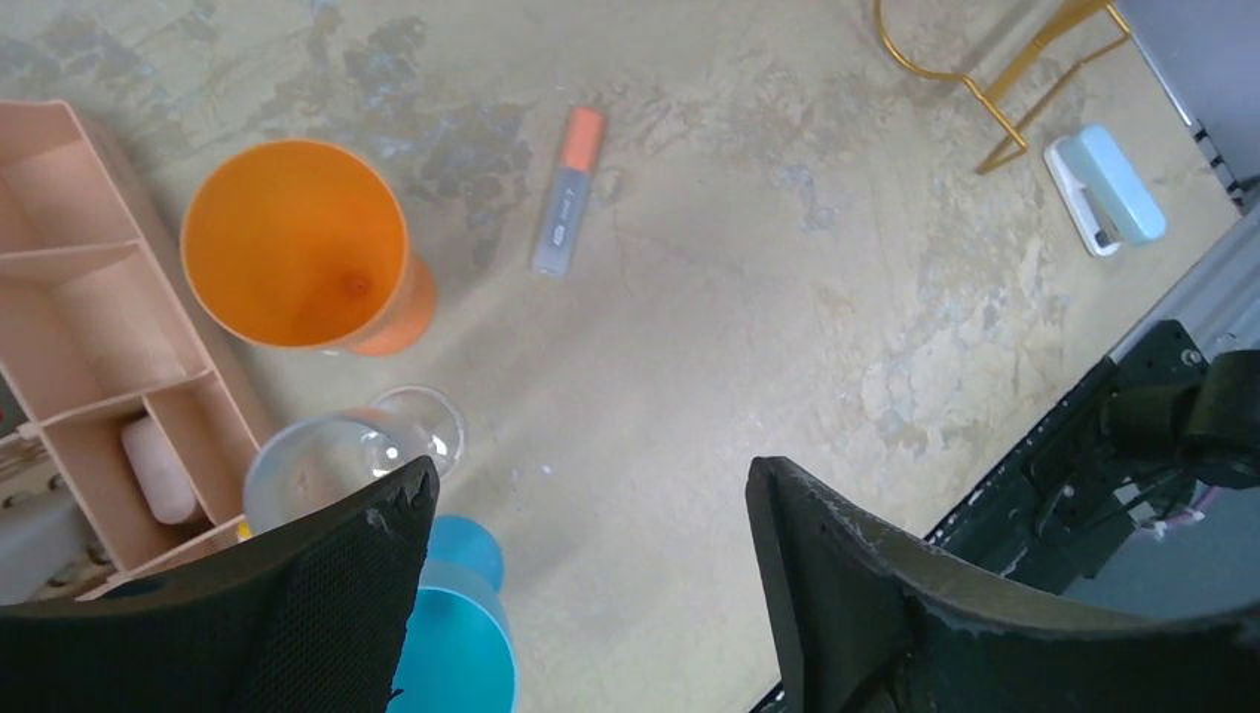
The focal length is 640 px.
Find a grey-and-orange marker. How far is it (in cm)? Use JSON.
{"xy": [584, 137], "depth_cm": 42.8}
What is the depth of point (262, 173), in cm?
25.9
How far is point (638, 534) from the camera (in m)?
0.444
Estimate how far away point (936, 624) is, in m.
0.070
